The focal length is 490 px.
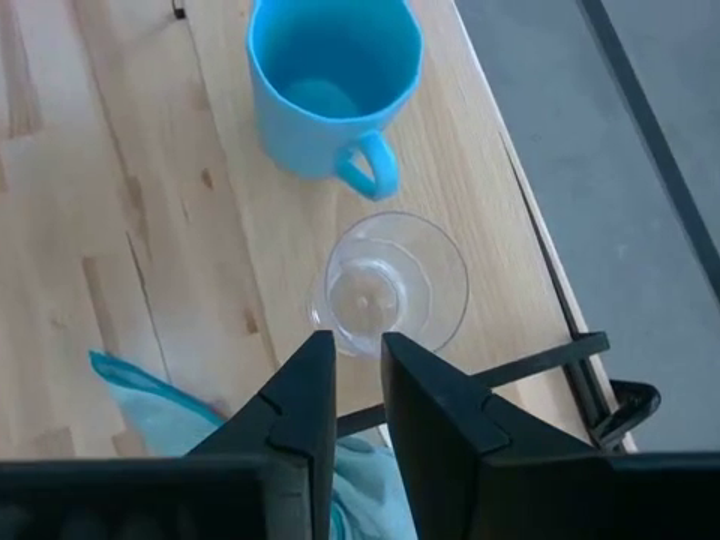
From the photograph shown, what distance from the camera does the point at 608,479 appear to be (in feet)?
0.135

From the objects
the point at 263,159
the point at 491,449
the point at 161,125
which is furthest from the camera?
the point at 161,125

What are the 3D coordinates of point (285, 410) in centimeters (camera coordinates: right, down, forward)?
(-1.1, 2.0, 6.8)

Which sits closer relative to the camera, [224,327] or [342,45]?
[342,45]

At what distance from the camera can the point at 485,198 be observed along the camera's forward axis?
351mm

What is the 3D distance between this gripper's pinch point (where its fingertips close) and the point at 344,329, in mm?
198

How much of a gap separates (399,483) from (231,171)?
11.15 inches

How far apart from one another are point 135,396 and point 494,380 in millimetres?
285

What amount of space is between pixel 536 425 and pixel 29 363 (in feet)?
1.480

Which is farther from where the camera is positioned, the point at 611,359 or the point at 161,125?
the point at 611,359

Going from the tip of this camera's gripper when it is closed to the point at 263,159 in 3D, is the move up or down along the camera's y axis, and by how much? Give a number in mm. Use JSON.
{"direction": "up", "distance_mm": 92}

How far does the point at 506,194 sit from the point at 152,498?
0.350 m

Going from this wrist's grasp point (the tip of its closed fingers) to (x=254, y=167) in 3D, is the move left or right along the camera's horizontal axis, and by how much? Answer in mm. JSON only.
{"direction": "left", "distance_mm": 72}

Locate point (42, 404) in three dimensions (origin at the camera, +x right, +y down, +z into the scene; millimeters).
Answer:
(-269, 114, 390)

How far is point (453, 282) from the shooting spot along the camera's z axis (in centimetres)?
33.4

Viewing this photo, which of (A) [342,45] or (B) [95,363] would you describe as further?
(B) [95,363]

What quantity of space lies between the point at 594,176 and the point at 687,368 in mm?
579

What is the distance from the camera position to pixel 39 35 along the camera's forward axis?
446mm

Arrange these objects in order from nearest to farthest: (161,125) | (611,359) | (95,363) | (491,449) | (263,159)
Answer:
(491,449)
(263,159)
(95,363)
(161,125)
(611,359)

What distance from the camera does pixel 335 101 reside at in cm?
33.4

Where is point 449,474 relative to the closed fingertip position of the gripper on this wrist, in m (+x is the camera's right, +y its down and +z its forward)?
(0.011, 0.011, -0.038)

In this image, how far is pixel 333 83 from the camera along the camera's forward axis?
1.085 ft

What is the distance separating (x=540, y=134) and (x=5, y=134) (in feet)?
4.383

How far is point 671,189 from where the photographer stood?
1.484 m

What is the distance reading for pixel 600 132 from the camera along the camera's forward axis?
147.2 centimetres

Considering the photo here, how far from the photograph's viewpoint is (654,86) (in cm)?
154.8

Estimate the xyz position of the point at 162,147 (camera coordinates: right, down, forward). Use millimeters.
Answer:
(-190, -117, 453)
